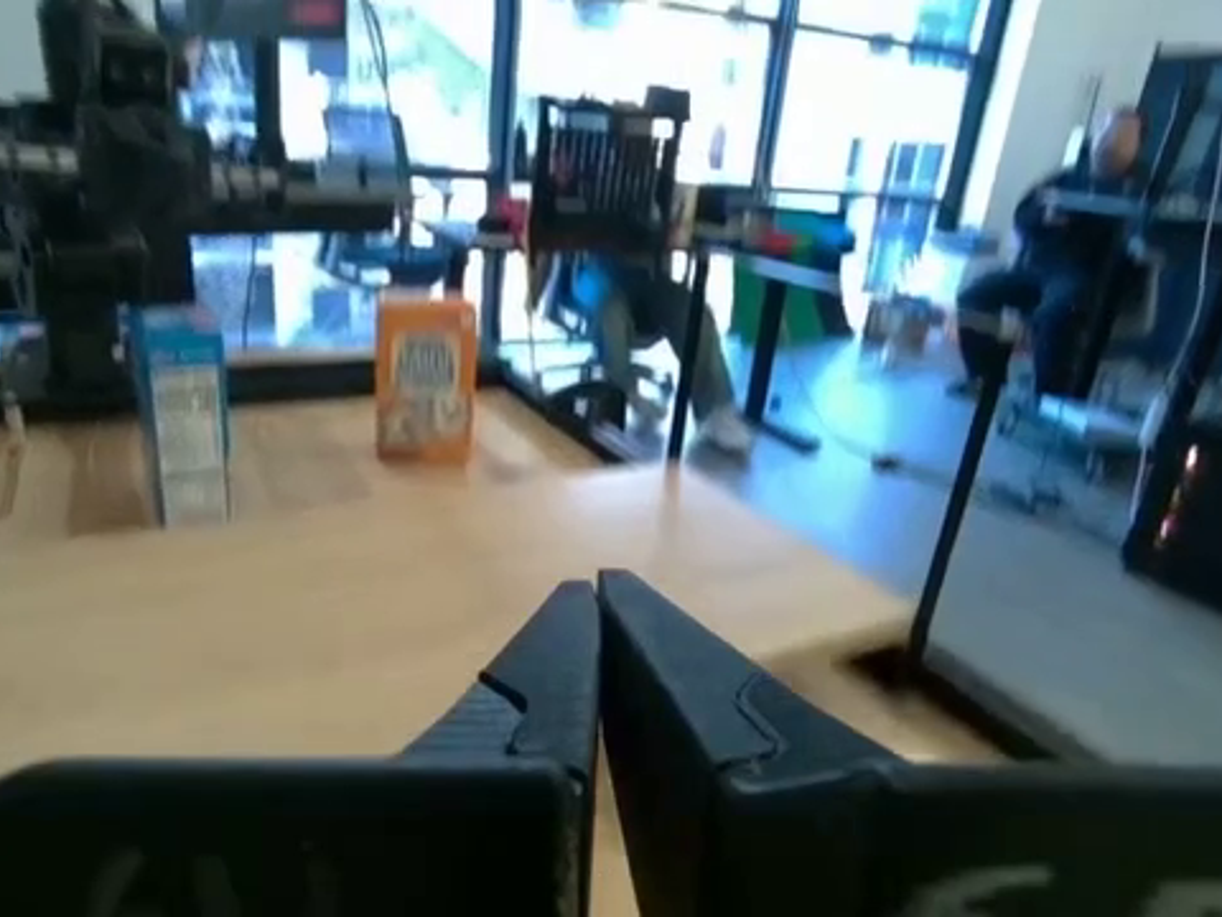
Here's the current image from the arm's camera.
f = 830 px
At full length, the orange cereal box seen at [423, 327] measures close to 0.12 metres.
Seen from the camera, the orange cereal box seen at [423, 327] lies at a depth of 0.60 metres.
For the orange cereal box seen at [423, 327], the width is 0.07 metres.
